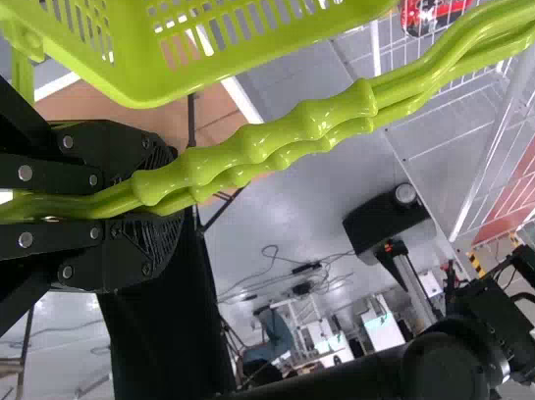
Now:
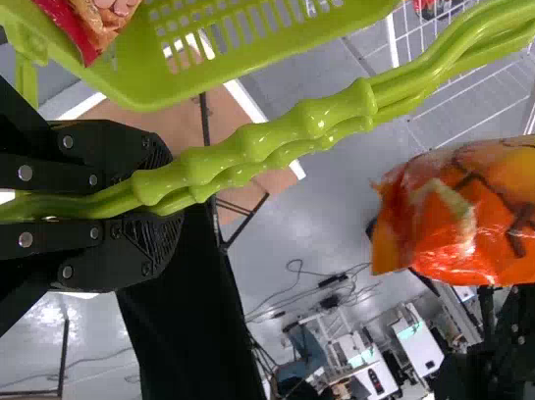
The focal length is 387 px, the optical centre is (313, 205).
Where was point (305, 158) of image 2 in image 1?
hidden
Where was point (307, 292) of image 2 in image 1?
[281, 277]
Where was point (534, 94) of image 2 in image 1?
[495, 130]
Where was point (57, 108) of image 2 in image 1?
[39, 77]
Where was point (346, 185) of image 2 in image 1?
[326, 177]
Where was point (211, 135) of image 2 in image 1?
[196, 118]
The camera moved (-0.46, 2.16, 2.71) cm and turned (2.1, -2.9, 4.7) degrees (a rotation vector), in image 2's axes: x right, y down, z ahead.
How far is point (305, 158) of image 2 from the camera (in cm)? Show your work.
Match in image 1: hidden, so can't triangulate
Depth by eye ≈ 178.1 cm
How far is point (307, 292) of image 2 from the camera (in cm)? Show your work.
Match in image 1: (281, 277)
Lens distortion: small
With the camera's turn undone = (281, 277) rotated by (-2.1, 2.9, -4.7) degrees = (307, 293)
Parallax in y = 293 - 292 = 1 px, too small to triangulate
Depth by eye ≈ 316.4 cm
